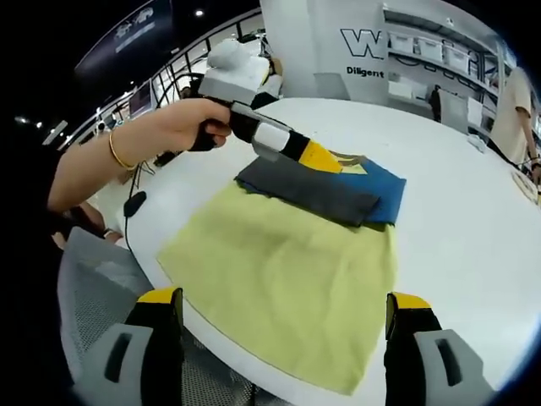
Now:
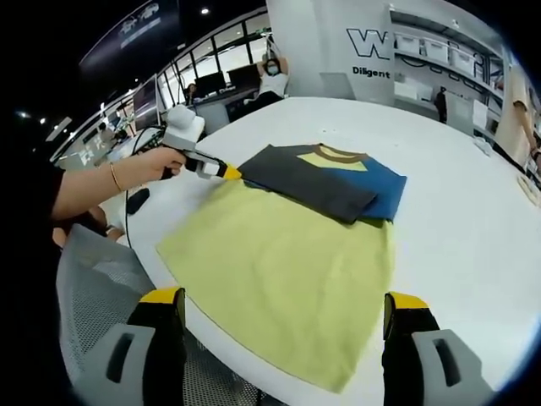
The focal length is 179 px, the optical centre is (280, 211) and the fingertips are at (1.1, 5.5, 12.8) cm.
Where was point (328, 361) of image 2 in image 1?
[335, 363]
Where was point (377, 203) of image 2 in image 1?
[379, 207]
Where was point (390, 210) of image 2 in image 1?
[391, 213]
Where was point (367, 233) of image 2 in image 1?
[370, 236]
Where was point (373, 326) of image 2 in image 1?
[379, 328]
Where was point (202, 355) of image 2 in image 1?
[200, 355]
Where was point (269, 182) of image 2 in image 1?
[270, 187]
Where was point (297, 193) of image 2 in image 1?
[300, 198]
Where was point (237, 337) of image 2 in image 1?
[240, 342]
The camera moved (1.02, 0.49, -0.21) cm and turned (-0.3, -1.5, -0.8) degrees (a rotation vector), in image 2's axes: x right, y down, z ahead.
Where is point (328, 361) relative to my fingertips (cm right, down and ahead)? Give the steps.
Same point in image 1: (335, 363)
Lens distortion: too large to triangulate
Estimated depth ≈ 13.3 cm
Right of the camera ≈ 5.0 cm
Down from the camera ≈ 15.8 cm
From the fingertips = (right, down, depth) − fingertips = (5.0, 15.8, 13.3) − (1.1, 5.5, 12.8) = (3.9, 10.3, 0.5) cm
Is that point where the fingertips would close? no
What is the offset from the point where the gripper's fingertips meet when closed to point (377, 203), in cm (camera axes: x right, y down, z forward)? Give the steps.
Same point in image 1: (379, 207)
Lens distortion: too large to triangulate
Estimated depth ≈ 25.9 cm
Right of the camera ≈ 15.8 cm
Down from the camera ≈ -1.3 cm
From the fingertips = (right, down, depth) − fingertips = (15.8, -1.3, 25.9) − (1.1, 5.5, 12.8) = (14.7, -6.8, 13.1) cm
Is that point where the fingertips would close? no
